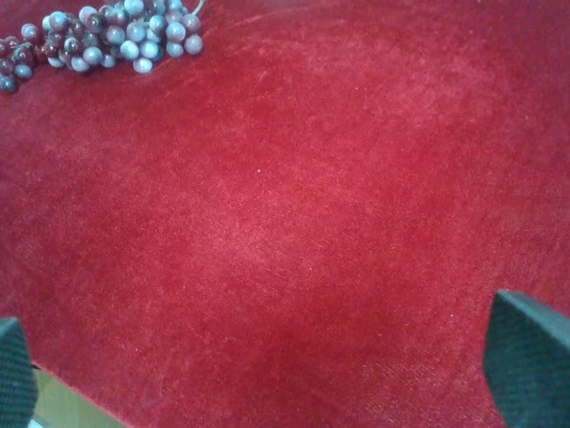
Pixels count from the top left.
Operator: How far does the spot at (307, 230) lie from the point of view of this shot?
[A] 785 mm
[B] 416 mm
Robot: [B]
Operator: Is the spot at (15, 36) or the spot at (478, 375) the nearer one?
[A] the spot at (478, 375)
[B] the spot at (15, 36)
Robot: [A]
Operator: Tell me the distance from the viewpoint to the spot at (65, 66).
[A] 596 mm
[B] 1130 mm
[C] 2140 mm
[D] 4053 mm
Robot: [A]
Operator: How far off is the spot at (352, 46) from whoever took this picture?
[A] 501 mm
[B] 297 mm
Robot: [A]
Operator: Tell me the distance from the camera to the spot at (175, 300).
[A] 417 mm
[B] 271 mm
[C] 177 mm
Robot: [A]
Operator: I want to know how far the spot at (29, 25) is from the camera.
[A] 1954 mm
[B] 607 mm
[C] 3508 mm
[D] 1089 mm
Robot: [B]
